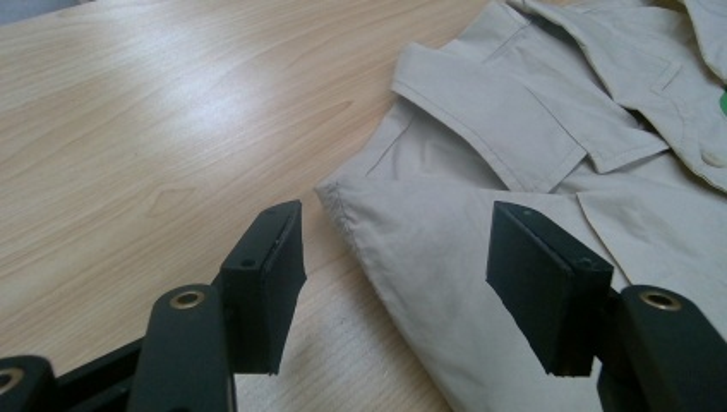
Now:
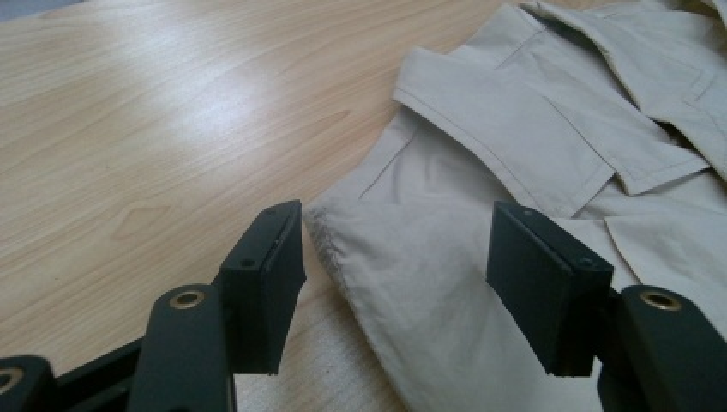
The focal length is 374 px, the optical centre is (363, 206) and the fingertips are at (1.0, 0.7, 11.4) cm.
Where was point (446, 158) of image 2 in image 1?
[439, 142]
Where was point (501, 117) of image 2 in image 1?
[487, 106]
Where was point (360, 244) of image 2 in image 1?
[369, 213]
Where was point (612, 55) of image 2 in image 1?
[589, 49]
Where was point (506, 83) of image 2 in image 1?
[493, 75]
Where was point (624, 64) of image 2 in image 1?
[600, 56]
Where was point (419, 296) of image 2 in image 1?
[419, 254]
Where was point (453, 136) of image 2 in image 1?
[445, 123]
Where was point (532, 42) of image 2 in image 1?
[517, 36]
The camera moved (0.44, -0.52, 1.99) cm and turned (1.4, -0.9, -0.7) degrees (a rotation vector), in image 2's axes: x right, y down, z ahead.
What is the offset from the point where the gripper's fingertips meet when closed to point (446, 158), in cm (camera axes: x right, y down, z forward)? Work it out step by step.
In image 1: (439, 142)
Lens distortion: small
Corrected for the turn = (439, 142) rotated by (-1.4, 0.9, 0.7) degrees = (446, 152)
Shift in y = 152 − 158 = -6 px, too small to triangulate
Depth by eye ≈ 15.8 cm
Right of the camera = (x − centre x) × depth / focal length = (446 − 363) × 15.8 / 374 = 3.5 cm
Down from the camera = (y − centre y) × depth / focal length = (158 − 206) × 15.8 / 374 = -2.0 cm
Offset = (right, down, depth) − fingertips = (3.5, -2.0, 15.8) − (1.0, 0.7, 11.4) = (2.5, -2.7, 4.4) cm
Between the fingers? no
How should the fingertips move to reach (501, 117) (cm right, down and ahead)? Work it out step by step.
In image 1: (487, 106)
Lens distortion: small
Corrected for the turn = (487, 106) rotated by (-1.4, 0.9, 0.7) degrees = (494, 117)
Shift in x = 494 − 501 = -7 px, too small to triangulate
Depth by eye ≈ 15.2 cm
Right of the camera = (x − centre x) × depth / focal length = (501 − 363) × 15.2 / 374 = 5.6 cm
Down from the camera = (y − centre y) × depth / focal length = (117 − 206) × 15.2 / 374 = -3.6 cm
Offset = (right, down, depth) − fingertips = (5.6, -3.6, 15.2) − (1.0, 0.7, 11.4) = (4.6, -4.3, 3.8) cm
Between the fingers? no
